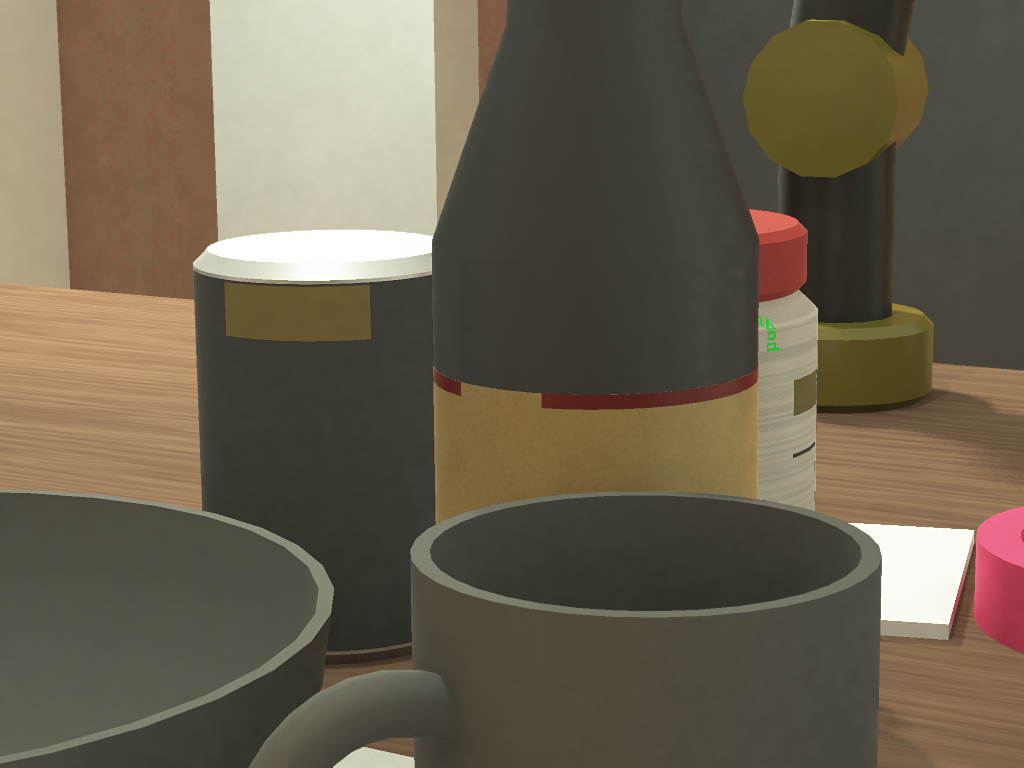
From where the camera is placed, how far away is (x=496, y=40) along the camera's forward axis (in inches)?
162.71

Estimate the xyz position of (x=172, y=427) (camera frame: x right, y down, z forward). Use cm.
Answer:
(-13.6, 1.7, 91.8)

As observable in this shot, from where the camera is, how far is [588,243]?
390 mm

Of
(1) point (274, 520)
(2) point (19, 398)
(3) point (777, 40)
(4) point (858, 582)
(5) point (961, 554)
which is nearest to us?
(4) point (858, 582)

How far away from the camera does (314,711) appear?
0.327 m

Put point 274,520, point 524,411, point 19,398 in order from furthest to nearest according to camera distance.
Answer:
point 19,398
point 274,520
point 524,411

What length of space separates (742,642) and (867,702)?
32 millimetres

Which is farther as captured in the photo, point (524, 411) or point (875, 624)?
point (524, 411)

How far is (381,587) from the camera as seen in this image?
0.615m

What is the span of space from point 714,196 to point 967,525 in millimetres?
383

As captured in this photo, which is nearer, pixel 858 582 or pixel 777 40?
pixel 858 582

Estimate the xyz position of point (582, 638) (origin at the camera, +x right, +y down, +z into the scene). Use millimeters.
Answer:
(10, 36, 321)

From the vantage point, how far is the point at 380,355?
60.3 cm

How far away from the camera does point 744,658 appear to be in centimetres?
32.2

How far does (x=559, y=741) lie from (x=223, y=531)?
0.188m

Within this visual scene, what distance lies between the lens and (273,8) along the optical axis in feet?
6.106

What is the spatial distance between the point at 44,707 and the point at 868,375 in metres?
0.487

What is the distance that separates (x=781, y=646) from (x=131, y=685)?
0.223 meters

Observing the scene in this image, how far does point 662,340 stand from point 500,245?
0.106ft

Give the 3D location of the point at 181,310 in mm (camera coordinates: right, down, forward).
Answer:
(-173, -39, 1198)

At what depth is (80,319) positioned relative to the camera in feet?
3.852

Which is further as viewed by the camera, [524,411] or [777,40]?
[777,40]

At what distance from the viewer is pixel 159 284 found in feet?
14.752
